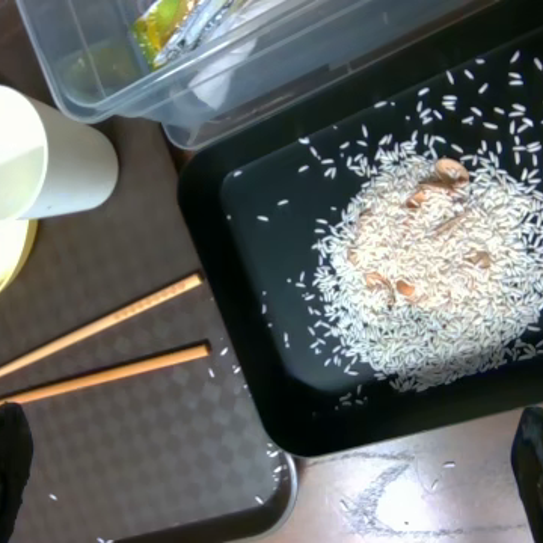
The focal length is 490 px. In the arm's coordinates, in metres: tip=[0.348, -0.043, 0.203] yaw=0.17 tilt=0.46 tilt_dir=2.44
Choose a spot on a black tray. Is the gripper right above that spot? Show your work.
Black tray: at (242, 175)
Going straight down, the gripper lands at: (372, 300)
Gap right in the picture ≈ -0.083 m
Gap up in the picture ≈ 0.076 m
Picture right, in the arm's axes = (cos(yaw), sin(yaw)) = (cos(0.17), sin(0.17)) = (0.986, 0.169)
Picture up, in the arm's axes = (-sin(yaw), cos(yaw)) = (-0.169, 0.986)
Move = gap right × picture right + gap up × picture up = -0.083 × (0.986, 0.169) + 0.076 × (-0.169, 0.986) = (-0.095, 0.061) m
Goal = tip + move = (0.348, -0.043) + (-0.095, 0.061) = (0.253, 0.018) m
Distance to move = √((-0.095)² + 0.061²) = 0.113 m
Lined up (within 0.02 m)? 0.113 ≥ 0.02, so no
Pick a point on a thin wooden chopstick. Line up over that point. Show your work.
Thin wooden chopstick: at (157, 362)
Going straight down, the gripper lands at: (372, 300)
Gap right in the picture ≈ -0.146 m
Gap up in the picture ≈ -0.052 m
Picture right, in the arm's axes = (cos(yaw), sin(yaw)) = (cos(0.17), sin(0.17)) = (0.986, 0.169)
Picture up, in the arm's axes = (-sin(yaw), cos(yaw)) = (-0.169, 0.986)
Move = gap right × picture right + gap up × picture up = -0.146 × (0.986, 0.169) + (-0.052) × (-0.169, 0.986) = (-0.135, -0.076) m
Goal = tip + move = (0.348, -0.043) + (-0.135, -0.076) = (0.213, -0.119) m
Distance to move = √((-0.135)² + (-0.076)²) = 0.155 m
Already lined up (within 0.02 m)? 0.155 ≥ 0.02, so no
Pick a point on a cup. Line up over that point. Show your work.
Cup: at (30, 163)
Going straight down, the gripper lands at: (372, 300)
Gap right in the picture ≈ -0.200 m
Gap up in the picture ≈ 0.081 m
Picture right, in the arm's axes = (cos(yaw), sin(yaw)) = (cos(0.17), sin(0.17)) = (0.986, 0.169)
Picture up, in the arm's axes = (-sin(yaw), cos(yaw)) = (-0.169, 0.986)
Move = gap right × picture right + gap up × picture up = -0.200 × (0.986, 0.169) + 0.081 × (-0.169, 0.986) = (-0.211, 0.046) m
Goal = tip + move = (0.348, -0.043) + (-0.211, 0.046) = (0.137, 0.003) m
Distance to move = √((-0.211)² + 0.046²) = 0.216 m
Already lined up (within 0.02 m)? 0.216 ≥ 0.02, so no
